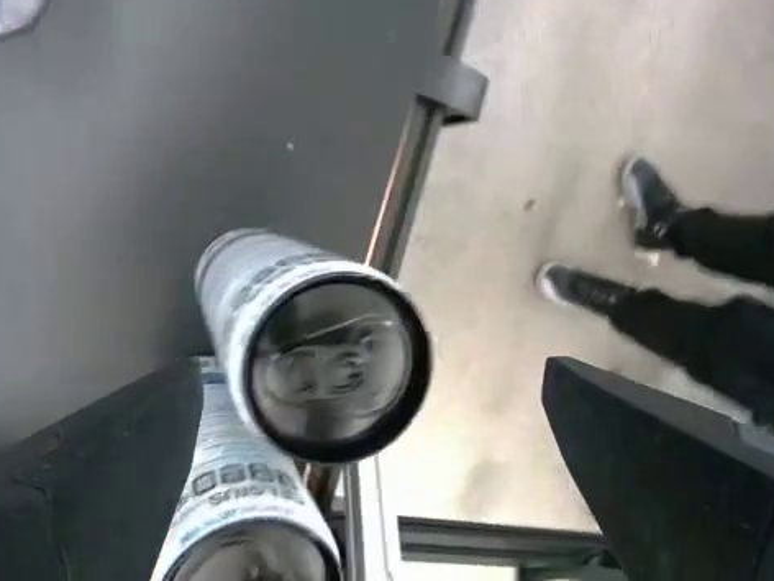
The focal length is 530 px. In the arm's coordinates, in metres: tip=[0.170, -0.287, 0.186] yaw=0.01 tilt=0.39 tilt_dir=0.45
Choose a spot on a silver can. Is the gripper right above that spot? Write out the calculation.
Silver can: pixel (314, 324)
Where the gripper would land: (304, 329)
Offset right in the image ≈ 0.003 m
Offset up in the image ≈ 0.001 m
Image right, in the arm's axes = (cos(yaw), sin(yaw)) = (cos(0.01), sin(0.01)) = (1.000, 0.010)
Image up, in the arm's axes = (-sin(yaw), cos(yaw)) = (-0.010, 1.000)
Move = offset right × image right + offset up × image up = 0.003 × (1.000, 0.010) + 0.001 × (-0.010, 1.000) = (0.003, 0.001) m
Target = tip + move = (0.170, -0.287) + (0.003, 0.001) = (0.173, -0.286) m
Length of the move = √(0.003² + 0.001²) = 0.003 m
Lined up (within 0.02 m)? 0.003 < 0.02, so yes
